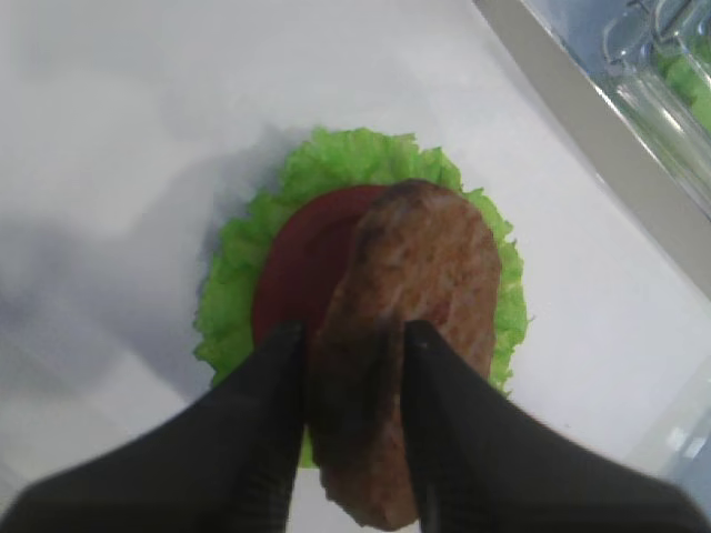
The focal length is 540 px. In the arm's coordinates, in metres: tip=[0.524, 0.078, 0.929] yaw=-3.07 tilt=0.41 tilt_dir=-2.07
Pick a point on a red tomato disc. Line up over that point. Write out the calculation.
Red tomato disc: at (301, 272)
Where the gripper would land: (357, 399)
Error right in the image: about -0.006 m
Error up in the image: about 0.025 m
Image right, in the arm's axes = (cos(yaw), sin(yaw)) = (cos(-3.07), sin(-3.07)) = (-0.997, -0.072)
Image up, in the arm's axes = (-sin(yaw), cos(yaw)) = (0.072, -0.997)
Move = error right * image right + error up * image up = -0.006 * (-0.997, -0.072) + 0.025 * (0.072, -0.997) = (0.008, -0.024) m
Target = tip + move = (0.524, 0.078) + (0.008, -0.024) = (0.532, 0.054) m
Length of the move = sqrt(0.008^2 + (-0.024)^2) = 0.025 m
Lined up to begin with (within 0.02 m)? 0.025 >= 0.02, so no
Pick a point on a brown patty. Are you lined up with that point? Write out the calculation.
Brown patty: at (422, 279)
Where the gripper would land: (357, 399)
Error right in the image: about 0.015 m
Error up in the image: about 0.027 m
Image right, in the arm's axes = (cos(yaw), sin(yaw)) = (cos(-3.07), sin(-3.07)) = (-0.997, -0.072)
Image up, in the arm's axes = (-sin(yaw), cos(yaw)) = (0.072, -0.997)
Move = error right * image right + error up * image up = 0.015 * (-0.997, -0.072) + 0.027 * (0.072, -0.997) = (-0.013, -0.028) m
Target = tip + move = (0.524, 0.078) + (-0.013, -0.028) = (0.511, 0.050) m
Length of the move = sqrt((-0.013)^2 + (-0.028)^2) = 0.031 m
Lined up (within 0.02 m)? 0.031 >= 0.02, so no
